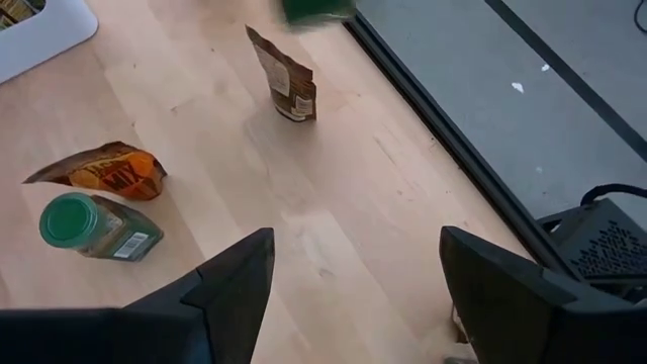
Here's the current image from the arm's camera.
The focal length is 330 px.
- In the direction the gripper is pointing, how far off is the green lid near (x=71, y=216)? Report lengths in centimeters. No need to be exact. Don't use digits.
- thirteen centimetres
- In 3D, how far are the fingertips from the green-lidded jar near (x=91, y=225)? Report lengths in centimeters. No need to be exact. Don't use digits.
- twenty-four centimetres
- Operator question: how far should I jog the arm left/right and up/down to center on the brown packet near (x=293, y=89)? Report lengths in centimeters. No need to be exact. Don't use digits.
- four centimetres left, three centimetres up
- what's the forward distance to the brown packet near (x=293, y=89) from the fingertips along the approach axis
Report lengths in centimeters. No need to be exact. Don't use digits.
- twenty-six centimetres
